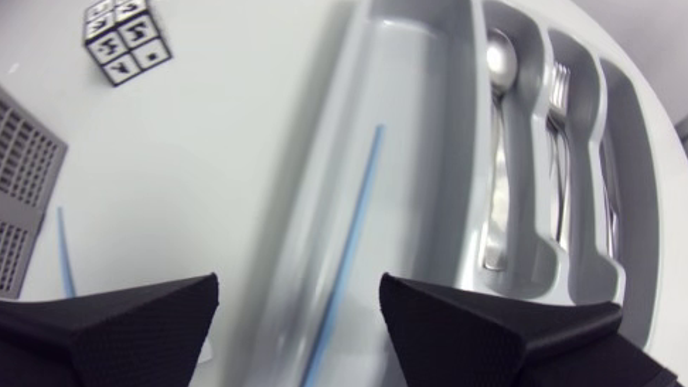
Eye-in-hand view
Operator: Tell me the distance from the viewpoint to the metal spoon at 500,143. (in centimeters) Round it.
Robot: 22 cm
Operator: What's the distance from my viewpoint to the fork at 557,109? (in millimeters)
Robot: 232 mm
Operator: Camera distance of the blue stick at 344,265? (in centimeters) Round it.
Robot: 18 cm
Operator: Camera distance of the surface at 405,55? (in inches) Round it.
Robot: 10 in
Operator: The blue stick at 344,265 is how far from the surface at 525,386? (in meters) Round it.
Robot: 0.15 m
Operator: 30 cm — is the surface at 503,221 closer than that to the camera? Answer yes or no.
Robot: yes
